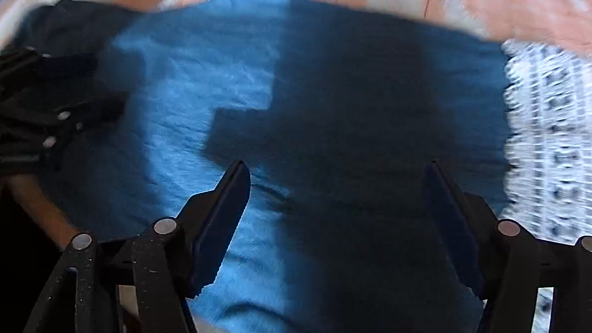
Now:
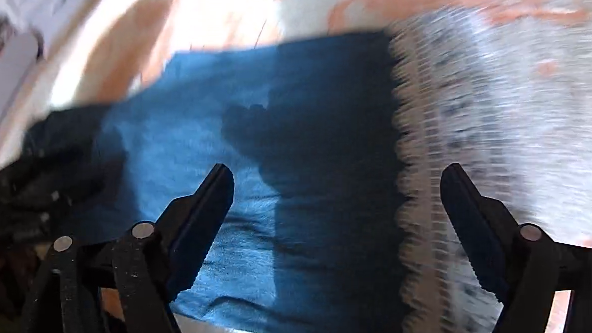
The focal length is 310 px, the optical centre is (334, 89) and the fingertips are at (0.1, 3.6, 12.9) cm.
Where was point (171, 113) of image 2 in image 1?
[216, 48]
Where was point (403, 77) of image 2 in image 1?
[515, 104]
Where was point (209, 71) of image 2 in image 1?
[275, 13]
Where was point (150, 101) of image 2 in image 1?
[190, 24]
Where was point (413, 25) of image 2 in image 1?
[529, 53]
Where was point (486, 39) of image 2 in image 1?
out of view
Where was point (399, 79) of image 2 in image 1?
[511, 105]
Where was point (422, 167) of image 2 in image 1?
[523, 209]
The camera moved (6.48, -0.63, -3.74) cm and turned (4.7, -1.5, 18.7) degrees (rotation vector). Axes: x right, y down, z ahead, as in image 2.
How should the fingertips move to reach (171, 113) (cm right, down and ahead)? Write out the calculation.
In image 1: (216, 48)
Lens distortion: too large to triangulate
Depth ≈ 25.3 cm
Right of the camera ≈ -14.9 cm
Down from the camera ≈ 2.2 cm
Offset = (right, down, depth) − fingertips = (-14.9, 2.2, 25.3) − (0.1, 3.6, 12.9) = (-15.0, -1.4, 12.4) cm
If I closed now, would that point be between the fingertips? no
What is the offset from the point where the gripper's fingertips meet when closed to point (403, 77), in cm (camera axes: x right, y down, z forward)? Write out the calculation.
In image 1: (515, 104)
Lens distortion: too large to triangulate
Depth ≈ 20.4 cm
Right of the camera = (x − centre x) × depth / focal length = (403 − 334) × 20.4 / 310 = 4.5 cm
Down from the camera = (y − centre y) × depth / focal length = (77 − 89) × 20.4 / 310 = -0.8 cm
Offset = (right, down, depth) − fingertips = (4.5, -0.8, 20.4) − (0.1, 3.6, 12.9) = (4.4, -4.4, 7.5) cm
If I closed now, would that point be between the fingertips? no
